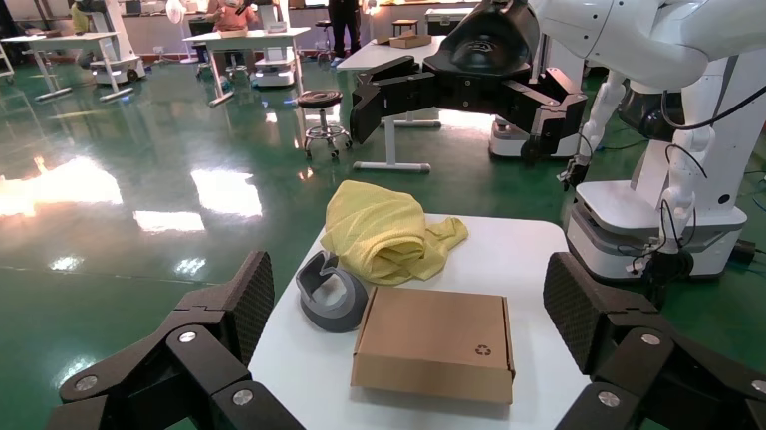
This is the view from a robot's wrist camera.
The physical width of the box at (434, 345) comes out to 0.234 meters.
The estimated depth of the box at (434, 345) from the camera is 0.661 meters.
